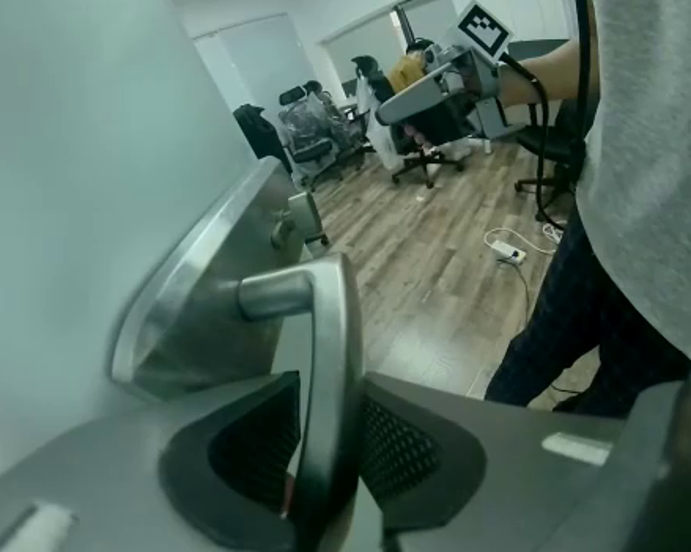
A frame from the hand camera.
what is the distance from camera to pixel (x=276, y=47) minus the distance to pixel (x=526, y=213)
1: 3.78m
2: 2.36m
3: 0.92m
4: 1.47m
3
Need the farther of pixel (x=438, y=238) and pixel (x=471, y=148) from the camera.
1: pixel (x=471, y=148)
2: pixel (x=438, y=238)
1
What's the distance to pixel (x=284, y=41) from the camera position?
1: 2.25m
2: 1.23m
1
what depth is pixel (x=378, y=161) at
1: 2.58m
2: 1.49m
1
How far is pixel (x=526, y=213) located from pixel (x=284, y=41)?
1: 1.32m
2: 3.52m
3: 2.16m
2
Let me know the depth of pixel (x=372, y=41).
1: 2.27m
2: 1.15m
1
Not the pixel distance, the real one: how far is pixel (x=438, y=238) from pixel (x=471, y=148)?
1: 1.39m
2: 0.78m
3: 0.43m
1
